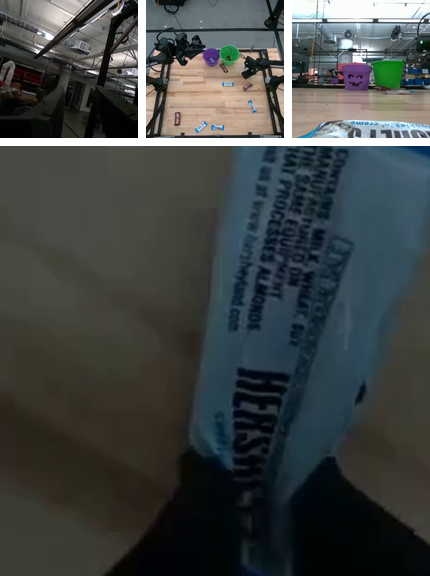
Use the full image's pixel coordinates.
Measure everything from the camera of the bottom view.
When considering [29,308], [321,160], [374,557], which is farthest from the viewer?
[29,308]

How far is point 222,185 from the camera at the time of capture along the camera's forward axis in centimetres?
10.8

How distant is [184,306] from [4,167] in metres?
0.039

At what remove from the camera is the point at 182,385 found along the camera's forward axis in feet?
0.371

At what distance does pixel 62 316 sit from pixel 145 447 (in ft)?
0.092

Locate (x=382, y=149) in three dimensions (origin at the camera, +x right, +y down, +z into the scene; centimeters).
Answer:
(2.4, -3.0, 9.0)

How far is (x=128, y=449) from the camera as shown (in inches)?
4.52

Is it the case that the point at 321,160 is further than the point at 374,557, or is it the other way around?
the point at 321,160

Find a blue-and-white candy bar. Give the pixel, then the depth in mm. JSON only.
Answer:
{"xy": [326, 235], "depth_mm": 93}

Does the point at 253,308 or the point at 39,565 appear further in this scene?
the point at 39,565

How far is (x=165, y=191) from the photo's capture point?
0.354 feet

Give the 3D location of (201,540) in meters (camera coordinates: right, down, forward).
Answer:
(-0.002, 0.021, 0.072)

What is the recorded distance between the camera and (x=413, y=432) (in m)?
0.111

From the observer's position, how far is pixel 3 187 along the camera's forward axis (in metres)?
0.109

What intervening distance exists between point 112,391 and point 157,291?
20 mm

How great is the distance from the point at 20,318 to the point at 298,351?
5.0cm

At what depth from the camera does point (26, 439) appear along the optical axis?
116mm

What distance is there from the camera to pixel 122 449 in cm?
11.5
